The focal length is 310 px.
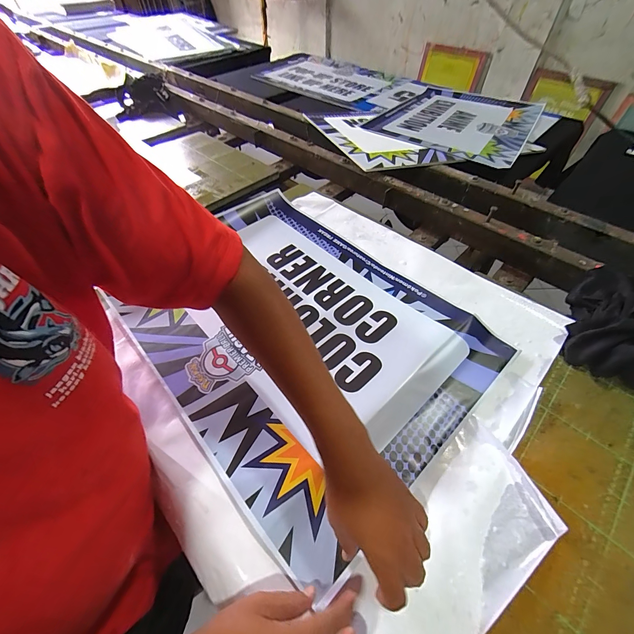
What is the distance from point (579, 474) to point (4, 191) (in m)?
0.600

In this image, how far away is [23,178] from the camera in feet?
0.616

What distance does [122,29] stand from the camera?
6.432 ft

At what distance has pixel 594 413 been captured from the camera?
1.363 ft

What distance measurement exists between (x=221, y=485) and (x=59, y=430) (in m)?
0.193

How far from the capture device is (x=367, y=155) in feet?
2.487

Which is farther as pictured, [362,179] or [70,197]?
[362,179]

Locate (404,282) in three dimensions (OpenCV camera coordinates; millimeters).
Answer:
(159, -62, 559)

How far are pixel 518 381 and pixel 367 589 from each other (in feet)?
1.084

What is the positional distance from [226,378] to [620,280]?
2.112ft

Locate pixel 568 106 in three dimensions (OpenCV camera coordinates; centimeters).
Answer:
(160.4, -134.6, 196.1)

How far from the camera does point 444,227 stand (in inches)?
26.39

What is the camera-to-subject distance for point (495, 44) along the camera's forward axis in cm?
202.5

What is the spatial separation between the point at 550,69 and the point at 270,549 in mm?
2673

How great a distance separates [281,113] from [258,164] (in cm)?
28.0

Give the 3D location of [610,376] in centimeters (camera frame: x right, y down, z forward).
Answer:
(42.0, 8.5, 43.9)

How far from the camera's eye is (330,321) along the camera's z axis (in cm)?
51.3

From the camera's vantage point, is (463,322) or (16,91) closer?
(16,91)

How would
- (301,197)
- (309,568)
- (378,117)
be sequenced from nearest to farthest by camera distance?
(309,568) → (301,197) → (378,117)

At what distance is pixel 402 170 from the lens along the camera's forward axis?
2.409ft

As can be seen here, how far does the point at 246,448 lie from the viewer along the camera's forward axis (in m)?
0.389

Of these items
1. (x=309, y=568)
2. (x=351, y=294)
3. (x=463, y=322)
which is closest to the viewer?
(x=309, y=568)

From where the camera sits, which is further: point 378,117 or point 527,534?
point 378,117
